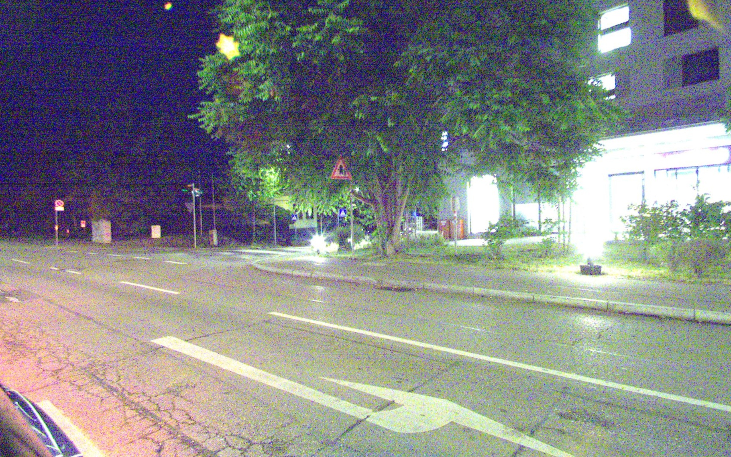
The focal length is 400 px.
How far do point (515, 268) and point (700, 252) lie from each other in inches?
136

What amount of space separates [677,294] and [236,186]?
30425 mm

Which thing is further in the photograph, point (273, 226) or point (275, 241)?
point (273, 226)

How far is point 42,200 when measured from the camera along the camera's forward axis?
114 ft

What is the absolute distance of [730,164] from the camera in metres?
15.9

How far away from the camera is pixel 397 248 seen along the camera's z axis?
43.2ft

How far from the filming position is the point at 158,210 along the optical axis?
3022cm

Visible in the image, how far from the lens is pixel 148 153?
29.9 m

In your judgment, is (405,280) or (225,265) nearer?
(405,280)

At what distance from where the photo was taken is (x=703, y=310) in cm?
560

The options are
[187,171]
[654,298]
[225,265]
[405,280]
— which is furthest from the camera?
[187,171]

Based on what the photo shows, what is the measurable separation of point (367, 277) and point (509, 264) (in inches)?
155

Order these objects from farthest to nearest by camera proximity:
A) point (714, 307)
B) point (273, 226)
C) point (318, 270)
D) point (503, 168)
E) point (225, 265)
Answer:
point (273, 226)
point (225, 265)
point (503, 168)
point (318, 270)
point (714, 307)

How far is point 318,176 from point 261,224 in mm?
27252

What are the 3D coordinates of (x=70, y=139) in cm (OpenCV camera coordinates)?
(-2818, -829, 3765)

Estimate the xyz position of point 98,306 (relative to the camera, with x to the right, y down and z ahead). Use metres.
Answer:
(-4.73, 1.34, 7.05)

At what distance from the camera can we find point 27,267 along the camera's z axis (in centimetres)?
1426

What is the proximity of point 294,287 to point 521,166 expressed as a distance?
7912mm

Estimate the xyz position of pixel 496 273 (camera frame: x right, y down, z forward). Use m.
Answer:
(2.97, 0.99, 9.16)

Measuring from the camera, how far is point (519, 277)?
852 cm

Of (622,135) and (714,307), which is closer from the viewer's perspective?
(714,307)

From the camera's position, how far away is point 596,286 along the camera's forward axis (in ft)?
24.2

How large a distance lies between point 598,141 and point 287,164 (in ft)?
31.9
